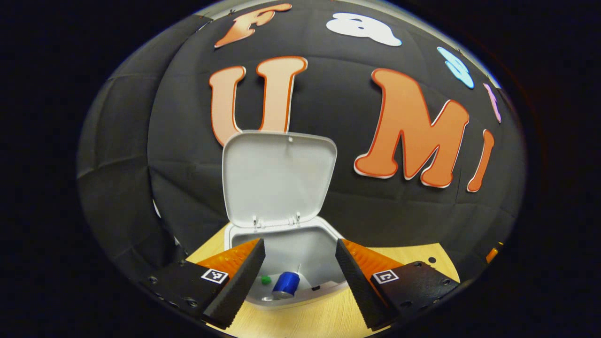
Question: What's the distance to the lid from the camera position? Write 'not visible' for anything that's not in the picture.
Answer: The camera sees the lid at a depth of 264mm.

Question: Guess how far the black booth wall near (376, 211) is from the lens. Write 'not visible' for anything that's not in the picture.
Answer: The camera is separated from the black booth wall near (376, 211) by 401mm.

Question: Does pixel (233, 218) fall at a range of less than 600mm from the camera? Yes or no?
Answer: yes

